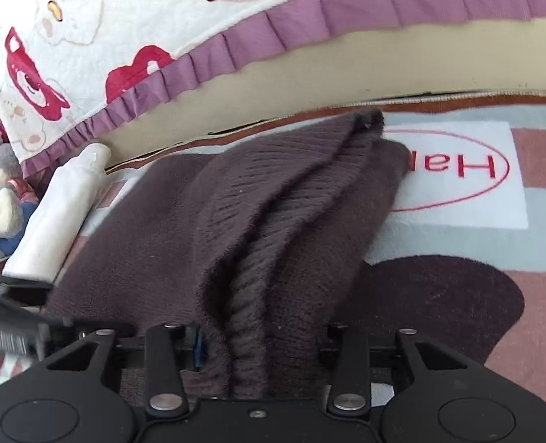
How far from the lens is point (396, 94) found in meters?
0.28

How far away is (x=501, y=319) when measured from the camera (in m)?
0.12

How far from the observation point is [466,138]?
0.692 ft

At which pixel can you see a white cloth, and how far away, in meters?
(54,220), 0.451 meters

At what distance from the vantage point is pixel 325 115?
0.32 m

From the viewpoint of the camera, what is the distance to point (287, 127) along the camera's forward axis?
0.34 metres

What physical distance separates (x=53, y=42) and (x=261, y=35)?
375mm

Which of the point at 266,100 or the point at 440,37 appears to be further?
the point at 266,100

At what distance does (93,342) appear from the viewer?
7.5 centimetres

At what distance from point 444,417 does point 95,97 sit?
580 millimetres

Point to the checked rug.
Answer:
(545,320)

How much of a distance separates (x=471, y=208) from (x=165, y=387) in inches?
7.85

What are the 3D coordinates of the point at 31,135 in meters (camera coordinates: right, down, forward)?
(-0.631, -0.245, 0.608)

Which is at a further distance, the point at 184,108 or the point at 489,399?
the point at 184,108

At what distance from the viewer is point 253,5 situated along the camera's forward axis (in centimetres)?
24.9

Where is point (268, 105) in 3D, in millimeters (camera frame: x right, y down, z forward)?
(-5, -144, 362)

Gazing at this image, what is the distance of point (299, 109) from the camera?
1.150 feet

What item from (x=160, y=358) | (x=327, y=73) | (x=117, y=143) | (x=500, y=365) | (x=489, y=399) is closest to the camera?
(x=489, y=399)

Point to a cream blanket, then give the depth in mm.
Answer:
[129, 17], 292 mm

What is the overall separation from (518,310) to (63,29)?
0.60m
